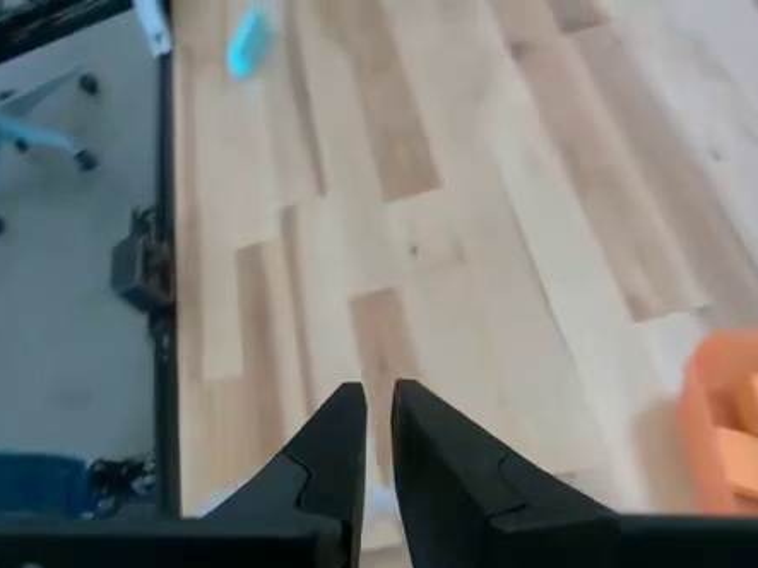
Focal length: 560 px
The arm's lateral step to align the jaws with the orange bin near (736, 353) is 20.2 centimeters right.
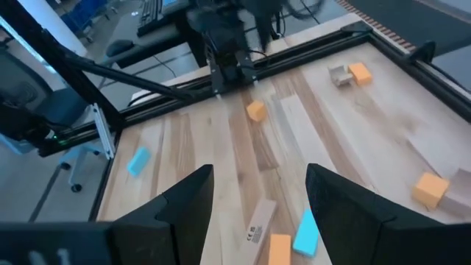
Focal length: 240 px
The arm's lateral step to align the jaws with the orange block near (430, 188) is 25.1 centimeters right.
